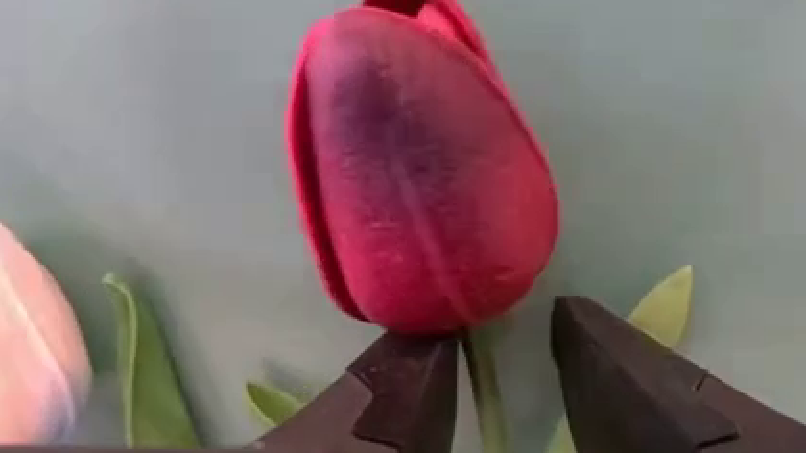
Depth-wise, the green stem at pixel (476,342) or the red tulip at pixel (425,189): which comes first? The red tulip.
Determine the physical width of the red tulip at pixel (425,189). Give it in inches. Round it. 1 inch.
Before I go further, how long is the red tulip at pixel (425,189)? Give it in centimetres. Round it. 4 centimetres.
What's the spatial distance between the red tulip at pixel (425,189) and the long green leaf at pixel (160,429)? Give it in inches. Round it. 3 inches.
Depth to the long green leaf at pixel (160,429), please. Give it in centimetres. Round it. 11 centimetres.
